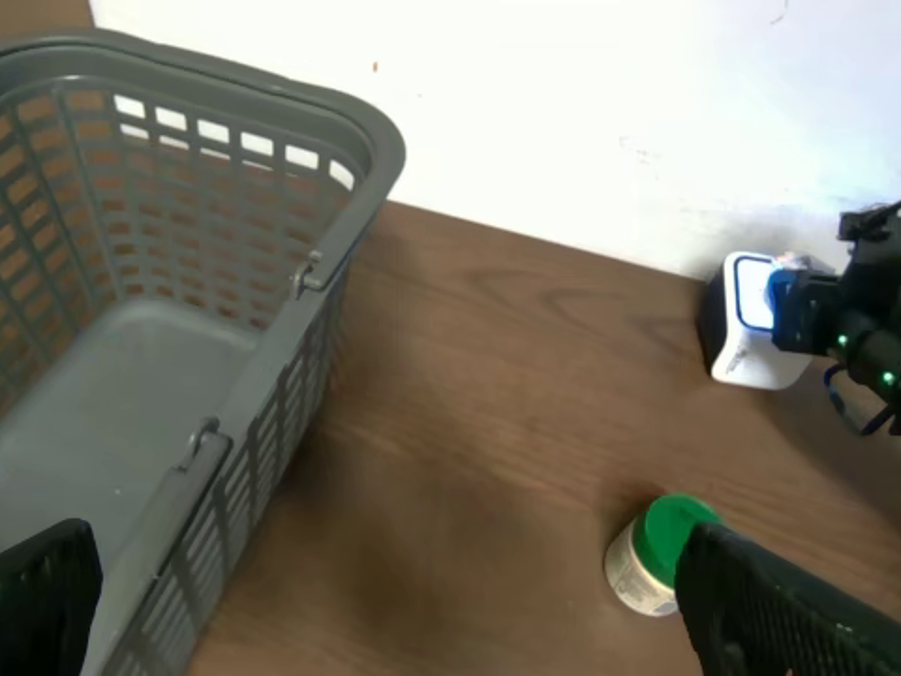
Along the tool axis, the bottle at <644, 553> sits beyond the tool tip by 25.8 cm.
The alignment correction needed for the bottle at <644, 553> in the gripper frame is 19.0 cm to the right and 26.2 cm down.
